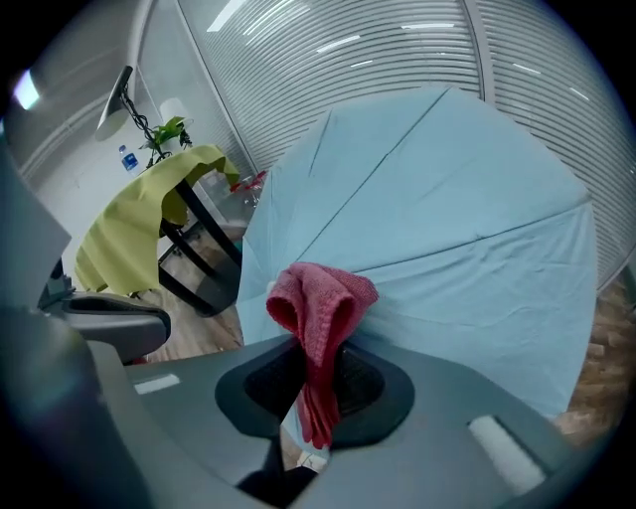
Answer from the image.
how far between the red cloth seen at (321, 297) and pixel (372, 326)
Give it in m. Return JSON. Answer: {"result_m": 0.057}
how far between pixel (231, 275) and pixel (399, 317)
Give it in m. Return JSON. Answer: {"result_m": 1.168}
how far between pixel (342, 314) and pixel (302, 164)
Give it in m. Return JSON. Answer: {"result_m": 0.241}
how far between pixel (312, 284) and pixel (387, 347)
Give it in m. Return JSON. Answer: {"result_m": 0.057}
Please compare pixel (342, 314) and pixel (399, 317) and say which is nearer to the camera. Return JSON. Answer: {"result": "pixel (342, 314)"}
